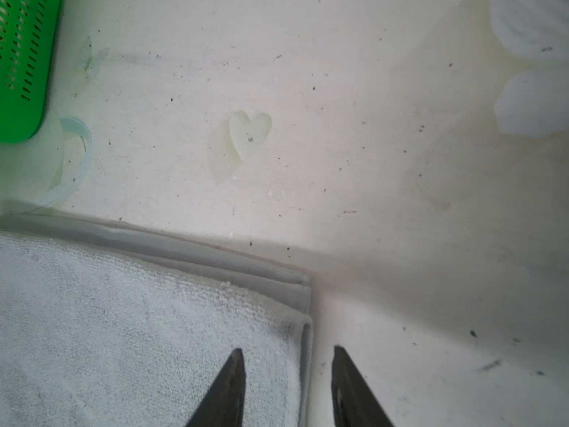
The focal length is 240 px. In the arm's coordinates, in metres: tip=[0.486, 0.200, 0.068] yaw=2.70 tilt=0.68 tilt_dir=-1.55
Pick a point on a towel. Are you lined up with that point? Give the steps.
Towel: at (89, 336)
Going straight down, the gripper lands at: (302, 341)
Offset right in the image ≈ -0.158 m
Offset up in the image ≈ -0.015 m (as if seen from straight overhead; perspective puts the point's pixel above the landing spot)
Image right, in the arm's axes = (cos(yaw), sin(yaw)) = (cos(2.70), sin(2.70)) = (-0.904, 0.427)
Image up, in the arm's axes = (-sin(yaw), cos(yaw)) = (-0.427, -0.904)
Move = offset right * image right + offset up * image up = -0.158 * (-0.904, 0.427) + (-0.015) * (-0.427, -0.904) = (0.149, -0.054) m
Target = tip + move = (0.486, 0.200) + (0.149, -0.054) = (0.635, 0.146) m
Length of the move = sqrt(0.149^2 + (-0.054)^2) = 0.158 m
Lined up (within 0.02 m)? 0.158 >= 0.02, so no
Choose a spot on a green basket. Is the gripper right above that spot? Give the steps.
Green basket: at (0, 23)
Going straight down, the gripper lands at: (302, 341)
Offset right in the image ≈ -0.255 m
Offset up in the image ≈ 0.220 m
Image right, in the arm's axes = (cos(yaw), sin(yaw)) = (cos(2.70), sin(2.70)) = (-0.904, 0.427)
Image up, in the arm's axes = (-sin(yaw), cos(yaw)) = (-0.427, -0.904)
Move = offset right * image right + offset up * image up = -0.255 * (-0.904, 0.427) + 0.220 * (-0.427, -0.904) = (0.137, -0.308) m
Target = tip + move = (0.486, 0.200) + (0.137, -0.308) = (0.623, -0.108) m
Length of the move = sqrt(0.137^2 + (-0.308)^2) = 0.337 m
Lined up (within 0.02 m)? 0.337 >= 0.02, so no
